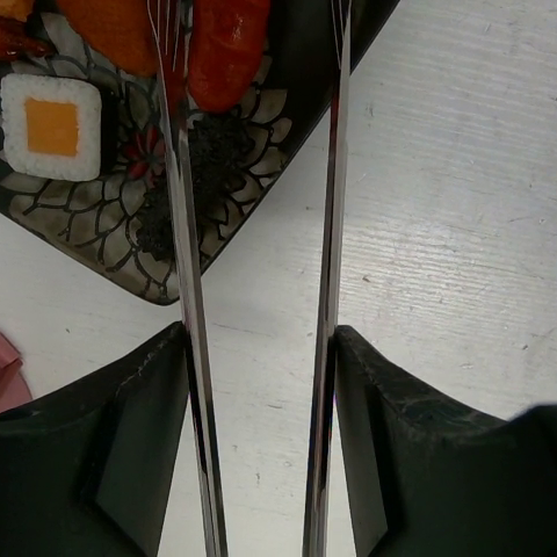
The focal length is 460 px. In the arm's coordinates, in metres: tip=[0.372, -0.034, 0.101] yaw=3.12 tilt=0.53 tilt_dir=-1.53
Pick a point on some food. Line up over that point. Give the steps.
Food: pixel (229, 35)
Going straight down, the gripper lands at: (276, 255)
Offset right in the image ≈ -0.013 m
Offset up in the image ≈ 0.094 m
Image right, in the arm's axes = (cos(yaw), sin(yaw)) = (cos(3.12), sin(3.12)) = (-1.000, 0.022)
Image up, in the arm's axes = (-sin(yaw), cos(yaw)) = (-0.022, -1.000)
Move = offset right · image right + offset up · image up = -0.013 · (-1.000, 0.022) + 0.094 · (-0.022, -1.000) = (0.011, -0.094) m
Goal = tip + move = (0.372, -0.034) + (0.011, -0.094) = (0.383, -0.128) m
Length of the move = √(0.011² + (-0.094)²) = 0.095 m
Lined up before moving (within 0.02 m)? 0.095 ≥ 0.02, so no
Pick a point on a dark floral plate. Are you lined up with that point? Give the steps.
Dark floral plate: pixel (109, 223)
Going straight down, the gripper lands at: (276, 255)
Offset right in the image ≈ -0.078 m
Offset up in the image ≈ 0.019 m
Image right, in the arm's axes = (cos(yaw), sin(yaw)) = (cos(3.12), sin(3.12)) = (-1.000, 0.022)
Image up, in the arm's axes = (-sin(yaw), cos(yaw)) = (-0.022, -1.000)
Move = offset right · image right + offset up · image up = -0.078 · (-1.000, 0.022) + 0.019 · (-0.022, -1.000) = (0.078, -0.021) m
Goal = tip + move = (0.372, -0.034) + (0.078, -0.021) = (0.450, -0.055) m
Length of the move = √(0.078² + (-0.021)²) = 0.081 m
Lined up (within 0.02 m)? 0.081 ≥ 0.02, so no
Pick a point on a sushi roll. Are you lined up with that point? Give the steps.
Sushi roll: pixel (50, 113)
Going straight down, the gripper lands at: (276, 255)
Offset right in the image ≈ -0.090 m
Offset up in the image ≈ 0.069 m
Image right, in the arm's axes = (cos(yaw), sin(yaw)) = (cos(3.12), sin(3.12)) = (-1.000, 0.022)
Image up, in the arm's axes = (-sin(yaw), cos(yaw)) = (-0.022, -1.000)
Move = offset right · image right + offset up · image up = -0.090 · (-1.000, 0.022) + 0.069 · (-0.022, -1.000) = (0.088, -0.071) m
Goal = tip + move = (0.372, -0.034) + (0.088, -0.071) = (0.460, -0.105) m
Length of the move = √(0.088² + (-0.071)²) = 0.113 m
Lined up (within 0.02 m)? 0.113 ≥ 0.02, so no
